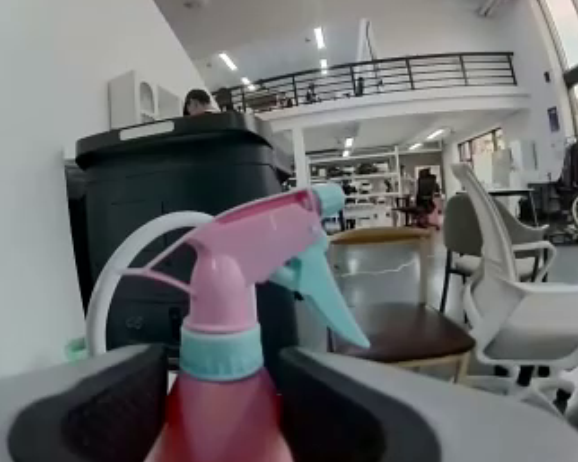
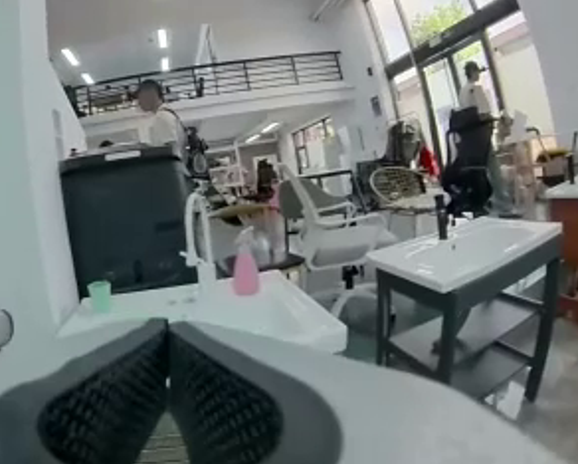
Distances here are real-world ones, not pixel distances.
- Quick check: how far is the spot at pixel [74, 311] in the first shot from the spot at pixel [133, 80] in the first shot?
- 1.757m
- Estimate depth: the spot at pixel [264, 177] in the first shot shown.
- 0.631m
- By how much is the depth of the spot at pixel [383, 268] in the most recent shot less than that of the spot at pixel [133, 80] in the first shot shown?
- 0.350m
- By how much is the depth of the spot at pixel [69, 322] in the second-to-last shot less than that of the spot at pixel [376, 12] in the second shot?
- 5.166m
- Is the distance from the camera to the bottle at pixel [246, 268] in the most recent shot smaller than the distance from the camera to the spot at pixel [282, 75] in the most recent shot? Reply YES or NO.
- YES
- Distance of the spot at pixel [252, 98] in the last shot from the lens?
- 6.121m
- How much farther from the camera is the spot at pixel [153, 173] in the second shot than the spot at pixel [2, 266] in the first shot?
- 0.718m
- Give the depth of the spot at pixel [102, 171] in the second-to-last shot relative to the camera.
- 0.550m
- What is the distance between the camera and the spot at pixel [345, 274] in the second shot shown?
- 1.782m
